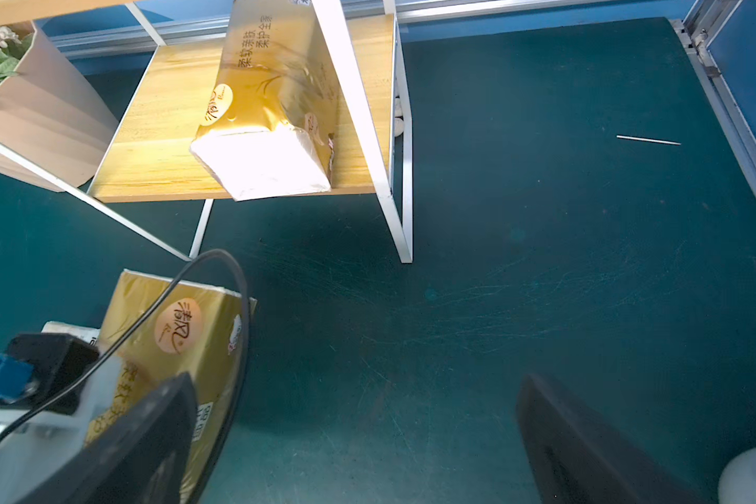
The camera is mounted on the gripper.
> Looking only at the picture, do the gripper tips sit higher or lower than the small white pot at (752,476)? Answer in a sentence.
The gripper tips are higher in the picture.
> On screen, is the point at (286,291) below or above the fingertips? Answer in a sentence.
In the image, the point at (286,291) is above the fingertips.
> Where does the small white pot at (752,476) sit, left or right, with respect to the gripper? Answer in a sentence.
In the photo, the small white pot at (752,476) is found to the right of the gripper.
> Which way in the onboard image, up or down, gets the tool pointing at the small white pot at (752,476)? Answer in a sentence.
In the gripper's camera frame, the direction toward the small white pot at (752,476) is down.
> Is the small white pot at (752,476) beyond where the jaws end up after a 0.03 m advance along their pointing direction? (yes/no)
Yes
